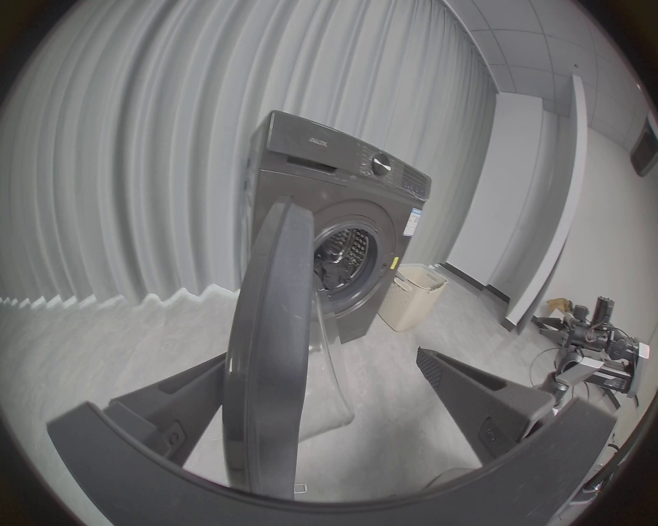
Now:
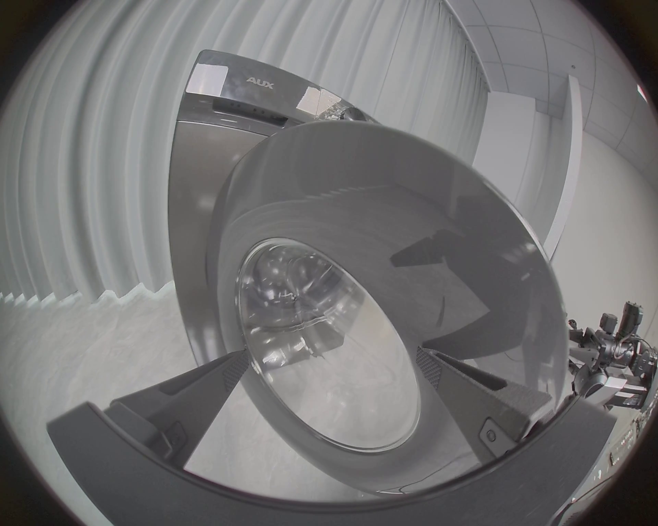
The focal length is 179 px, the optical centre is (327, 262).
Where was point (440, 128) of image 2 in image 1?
[450, 136]
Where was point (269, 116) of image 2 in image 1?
[324, 166]
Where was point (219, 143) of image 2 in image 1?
[291, 187]
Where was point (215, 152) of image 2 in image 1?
[288, 193]
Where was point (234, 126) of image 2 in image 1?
[303, 175]
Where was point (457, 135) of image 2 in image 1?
[466, 140]
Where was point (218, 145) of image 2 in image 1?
[291, 188]
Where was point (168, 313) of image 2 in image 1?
[213, 310]
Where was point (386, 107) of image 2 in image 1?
[400, 123]
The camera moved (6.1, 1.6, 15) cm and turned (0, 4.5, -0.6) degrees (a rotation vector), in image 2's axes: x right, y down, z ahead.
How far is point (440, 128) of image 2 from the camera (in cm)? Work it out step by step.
Match in image 1: (450, 136)
Lens distortion: too large to triangulate
Depth by eye ≈ 116.2 cm
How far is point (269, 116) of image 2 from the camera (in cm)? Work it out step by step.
Match in image 1: (324, 166)
Lens distortion: too large to triangulate
Depth by eye ≈ 23.2 cm
